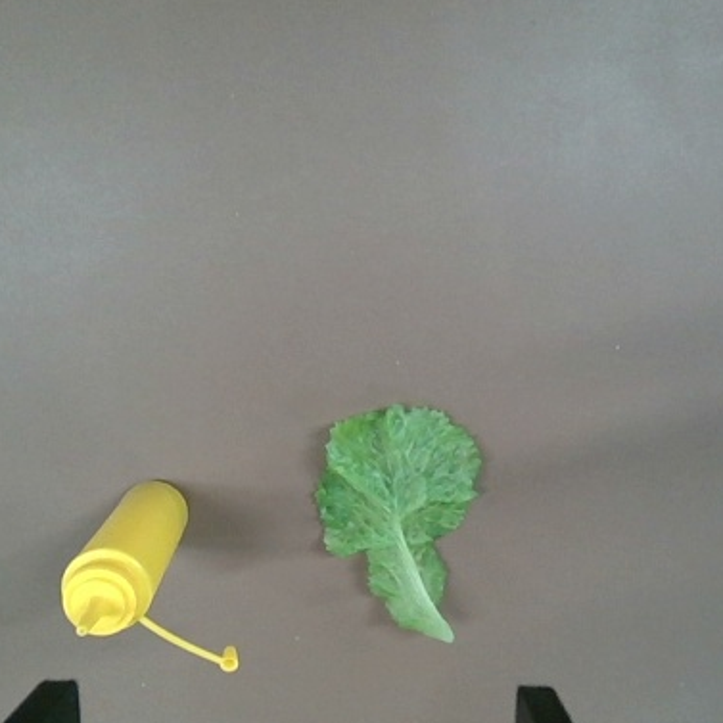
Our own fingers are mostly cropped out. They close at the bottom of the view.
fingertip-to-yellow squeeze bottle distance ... 24.4 cm
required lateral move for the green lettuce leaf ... right
